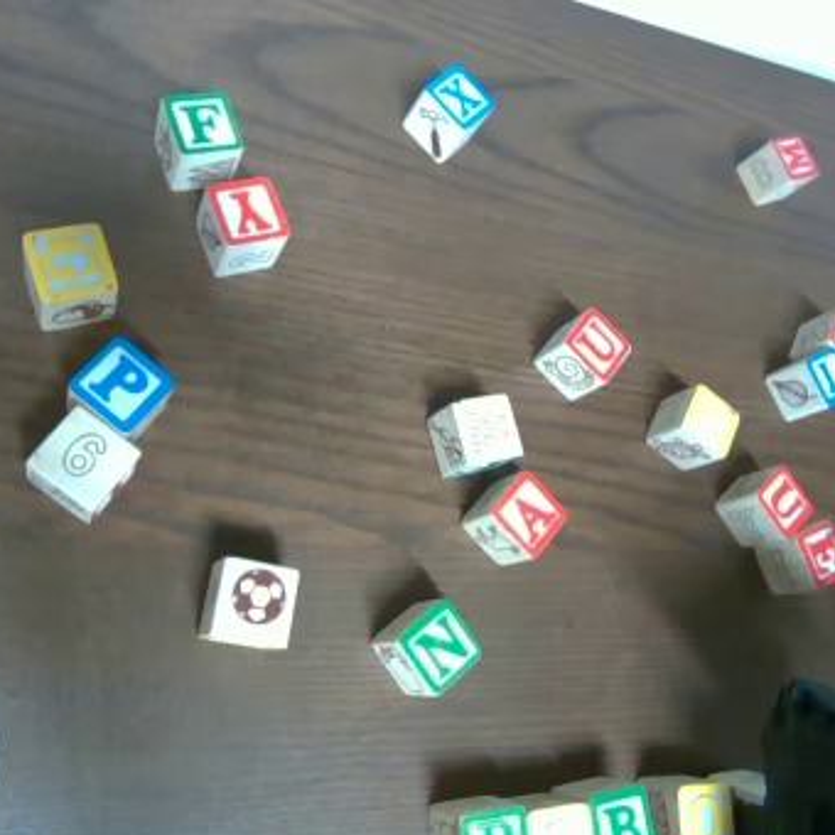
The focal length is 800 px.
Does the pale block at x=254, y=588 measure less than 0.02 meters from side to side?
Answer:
no
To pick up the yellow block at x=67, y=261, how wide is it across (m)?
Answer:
To grasp the yellow block at x=67, y=261, the gripper must open about 0.030 meters.
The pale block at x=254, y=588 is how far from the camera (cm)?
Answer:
Relative to the camera, the pale block at x=254, y=588 sits at a depth of 30.5 centimeters.
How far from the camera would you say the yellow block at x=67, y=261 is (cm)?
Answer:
The depth of the yellow block at x=67, y=261 is 31.1 centimeters.
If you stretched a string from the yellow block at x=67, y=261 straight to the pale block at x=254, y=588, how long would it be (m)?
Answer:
In the real scene, the yellow block at x=67, y=261 and the pale block at x=254, y=588 are separated by 0.147 meters, point to point.
